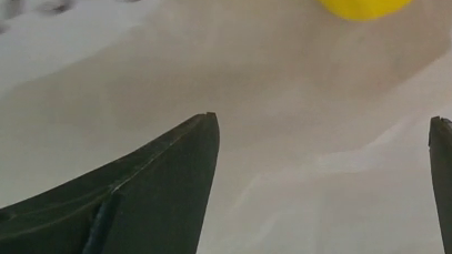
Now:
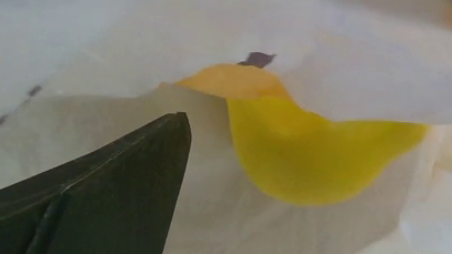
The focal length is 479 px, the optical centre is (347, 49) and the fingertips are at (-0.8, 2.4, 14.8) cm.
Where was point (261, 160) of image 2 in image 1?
out of view
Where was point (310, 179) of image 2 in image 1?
out of view
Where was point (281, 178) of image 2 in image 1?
[351, 1]
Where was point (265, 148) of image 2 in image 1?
out of view
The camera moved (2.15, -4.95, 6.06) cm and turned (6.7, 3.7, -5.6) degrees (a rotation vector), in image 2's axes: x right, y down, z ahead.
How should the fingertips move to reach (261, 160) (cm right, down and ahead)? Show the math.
Match in image 1: out of view, so can't triangulate
Depth by eye ≈ 18.9 cm
Right of the camera = (x − centre x) × depth ÷ focal length = (261 − 347) × 18.9 ÷ 479 = -3.4 cm
Down from the camera = (y − centre y) × depth ÷ focal length = (160 − 49) × 18.9 ÷ 479 = 4.4 cm
From the fingertips = (right, down, depth) − fingertips = (-3.4, 4.4, 18.9) − (-0.8, 2.4, 14.8) = (-2.6, 2.0, 4.1) cm
Is that point where the fingertips would close? no
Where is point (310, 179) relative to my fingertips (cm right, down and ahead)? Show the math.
Match in image 1: out of view, so can't triangulate
Depth by eye ≈ 19.6 cm
Right of the camera = (x − centre x) × depth ÷ focal length = (310 − 347) × 19.6 ÷ 479 = -1.5 cm
Down from the camera = (y − centre y) × depth ÷ focal length = (179 − 49) × 19.6 ÷ 479 = 5.3 cm
From the fingertips = (right, down, depth) − fingertips = (-1.5, 5.3, 19.6) − (-0.8, 2.4, 14.8) = (-0.7, 2.9, 4.8) cm
Is that point where the fingertips would close? no
